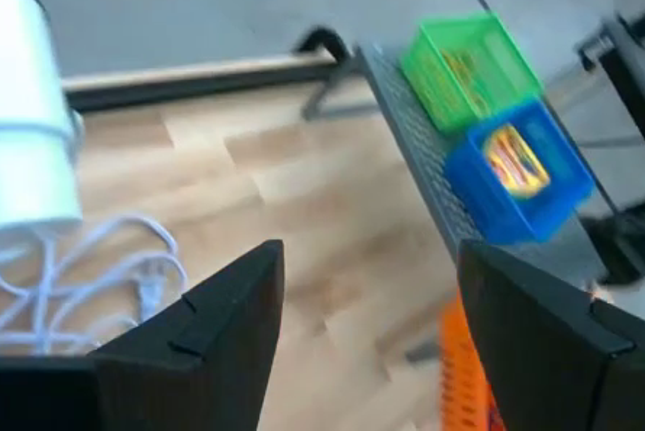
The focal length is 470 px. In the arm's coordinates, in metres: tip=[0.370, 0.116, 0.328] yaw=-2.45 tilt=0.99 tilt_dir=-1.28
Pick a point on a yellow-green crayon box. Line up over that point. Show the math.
Yellow-green crayon box: pixel (516, 157)
Spot straight below the gripper: (125, 390)
Offset right in the image: about 0.317 m
Offset up in the image: about 0.227 m
Image right, in the arm's axes = (cos(yaw), sin(yaw)) = (cos(-2.45), sin(-2.45)) = (-0.770, -0.638)
Image up, in the arm's axes = (-sin(yaw), cos(yaw)) = (0.638, -0.770)
Move = offset right * image right + offset up * image up = 0.317 * (-0.770, -0.638) + 0.227 * (0.638, -0.770) = (-0.099, -0.377) m
Goal = tip + move = (0.370, 0.116) + (-0.099, -0.377) = (0.271, -0.261) m
Distance to move = sqrt((-0.099)^2 + (-0.377)^2) = 0.390 m
Lined up already (within 0.02 m)? 0.390 >= 0.02, so no
